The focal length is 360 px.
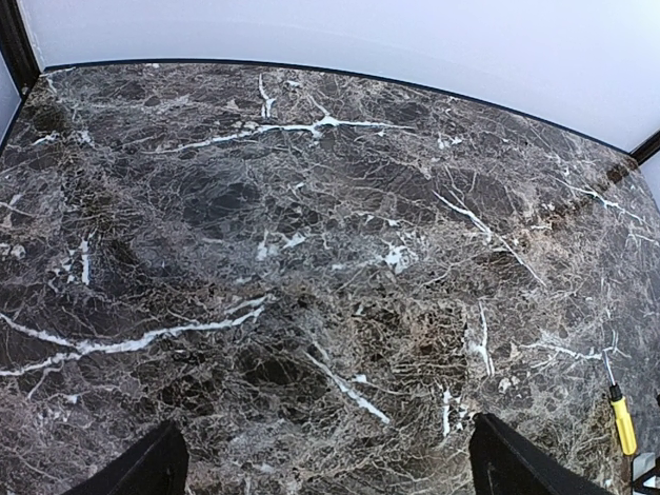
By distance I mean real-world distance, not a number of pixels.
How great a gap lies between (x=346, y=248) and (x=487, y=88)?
37.5cm

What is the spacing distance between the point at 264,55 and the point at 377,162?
8.00 inches

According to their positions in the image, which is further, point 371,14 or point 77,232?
point 371,14

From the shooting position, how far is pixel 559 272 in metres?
0.37

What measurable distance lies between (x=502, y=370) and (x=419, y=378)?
0.303ft

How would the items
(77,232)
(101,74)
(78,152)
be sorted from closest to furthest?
(77,232) < (78,152) < (101,74)

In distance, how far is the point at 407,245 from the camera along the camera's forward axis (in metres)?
0.33

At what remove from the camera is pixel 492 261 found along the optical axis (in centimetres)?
34.9

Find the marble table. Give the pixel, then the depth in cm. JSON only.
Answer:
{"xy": [311, 206], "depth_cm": 31.9}

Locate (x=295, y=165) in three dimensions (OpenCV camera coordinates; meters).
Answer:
(-0.033, -0.077, 0.333)

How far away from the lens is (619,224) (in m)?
0.47

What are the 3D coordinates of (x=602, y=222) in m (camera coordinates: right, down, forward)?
(0.423, -0.039, 0.449)

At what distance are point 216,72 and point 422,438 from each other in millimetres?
419

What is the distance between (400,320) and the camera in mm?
295

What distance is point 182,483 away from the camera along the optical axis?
0.09 meters

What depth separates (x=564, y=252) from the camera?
39.1cm

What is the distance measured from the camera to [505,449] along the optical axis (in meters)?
0.07

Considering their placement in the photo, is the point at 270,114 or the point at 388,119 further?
the point at 388,119
